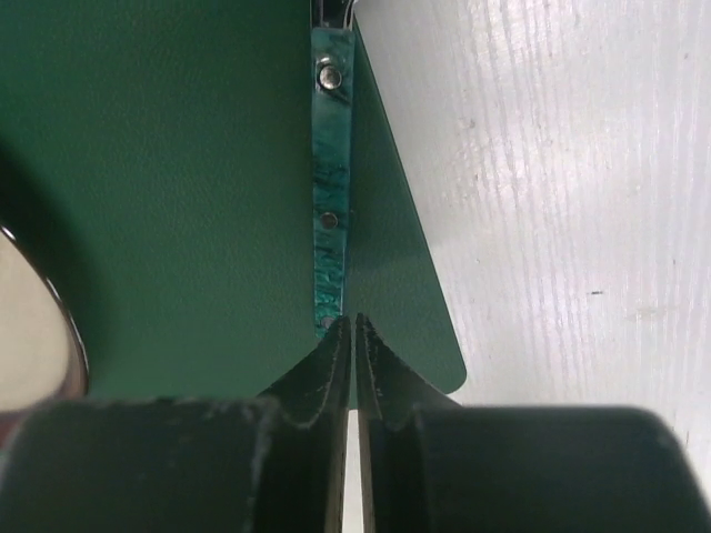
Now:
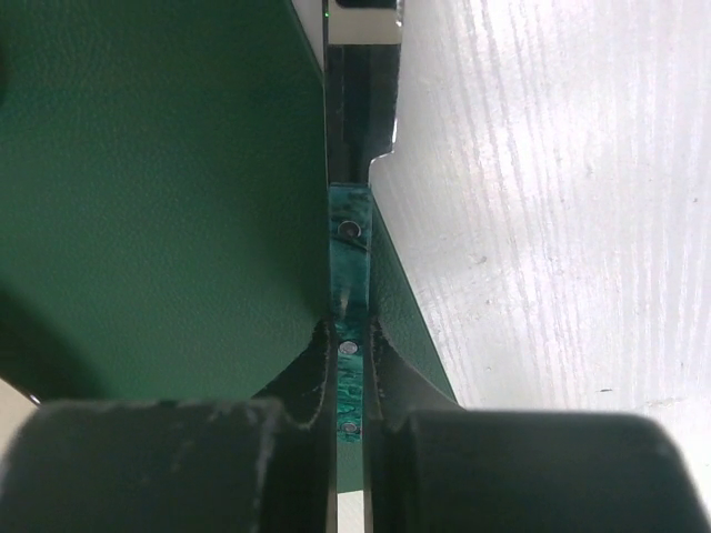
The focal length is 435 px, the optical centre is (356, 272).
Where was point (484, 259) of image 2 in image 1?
[473, 124]
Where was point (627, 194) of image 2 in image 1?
[616, 49]
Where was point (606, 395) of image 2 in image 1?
[596, 299]
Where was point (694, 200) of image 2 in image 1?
[685, 56]
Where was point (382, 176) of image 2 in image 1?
[372, 23]
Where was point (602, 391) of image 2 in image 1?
[593, 294]
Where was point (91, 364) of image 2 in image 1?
[83, 244]
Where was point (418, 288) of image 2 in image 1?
[406, 158]
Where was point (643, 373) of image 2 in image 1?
[635, 272]
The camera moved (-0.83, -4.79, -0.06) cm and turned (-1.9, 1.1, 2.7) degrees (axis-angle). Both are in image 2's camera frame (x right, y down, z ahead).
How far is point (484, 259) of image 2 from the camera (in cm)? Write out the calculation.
In image 1: (473, 124)
Lens distortion: small
With the camera's turn undone = (473, 124) rotated by (1.9, -1.1, -2.7) degrees = (458, 103)
Parallax in y = 103 − 259 = -156 px
Pixels from centre = 103 − 272 = -169 px
Depth = (focal length × move down − pixels from centre × move ahead) / parallax = (435 × (-4.79) − (-169) × (-0.06)) / (-156) = (-2083.65 − 10.14) / (-156) = -2093.79 / (-156) = 13.4 cm
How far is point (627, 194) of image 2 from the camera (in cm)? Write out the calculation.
In image 1: (616, 49)
Lens distortion: small
With the camera's turn undone = (616, 49) rotated by (1.9, -1.1, -2.7) degrees = (598, 21)
Parallax in y = 21 − 194 = -173 px
Pixels from centre = 21 − 272 = -251 px
Depth = (focal length × move down − pixels from centre × move ahead) / parallax = (435 × (-4.79) − (-251) × (-0.06)) / (-173) = (-2083.65 − 15.06) / (-173) = -2098.71 / (-173) = 12.1 cm
